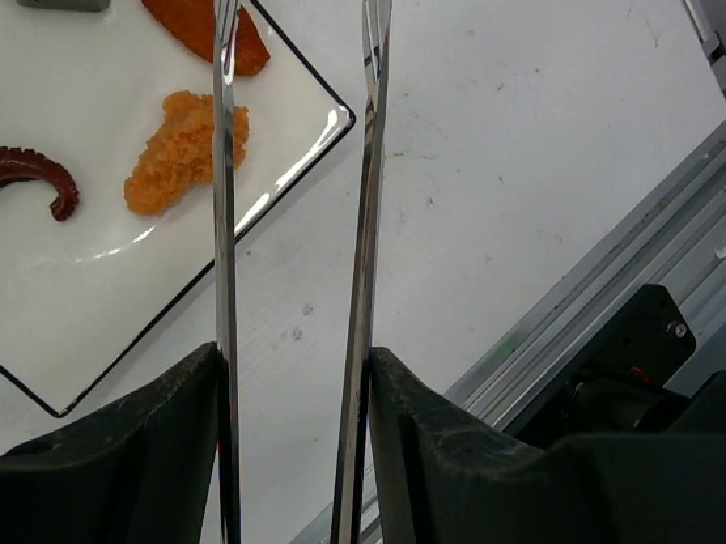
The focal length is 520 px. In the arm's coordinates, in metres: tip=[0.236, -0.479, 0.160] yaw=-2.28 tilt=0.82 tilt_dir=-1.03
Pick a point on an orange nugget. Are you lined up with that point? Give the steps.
Orange nugget: at (179, 5)
Spot straight below the gripper: (223, 301)
Gap right in the image ≈ -0.020 m
Gap up in the image ≈ 0.142 m
Image right, in the arm's axes = (cos(yaw), sin(yaw)) = (cos(-2.28), sin(-2.28)) = (-0.651, -0.759)
Image up, in the arm's axes = (-sin(yaw), cos(yaw)) = (0.759, -0.651)
Move = gap right × image right + gap up × image up = -0.020 × (-0.651, -0.759) + 0.142 × (0.759, -0.651) = (0.121, -0.077) m
New position = tip + move = (0.236, -0.479) + (0.121, -0.077) = (0.357, -0.556) m
Distance to move = √(0.121² + (-0.077)²) = 0.143 m
Lined up (within 0.02 m)? 0.143 ≥ 0.02, so no
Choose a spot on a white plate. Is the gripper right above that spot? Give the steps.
White plate: at (51, 297)
Spot straight below the gripper: (223, 301)
Gap right in the image ≈ -0.085 m
Gap up in the image ≈ 0.006 m
Image right, in the arm's axes = (cos(yaw), sin(yaw)) = (cos(-2.28), sin(-2.28)) = (-0.651, -0.759)
Image up, in the arm's axes = (-sin(yaw), cos(yaw)) = (0.759, -0.651)
Move = gap right × image right + gap up × image up = -0.085 × (-0.651, -0.759) + 0.006 × (0.759, -0.651) = (0.060, 0.061) m
New position = tip + move = (0.236, -0.479) + (0.060, 0.061) = (0.296, -0.418) m
Distance to move = √(0.060² + 0.061²) = 0.086 m
Lined up (within 0.02 m)? 0.086 ≥ 0.02, so no
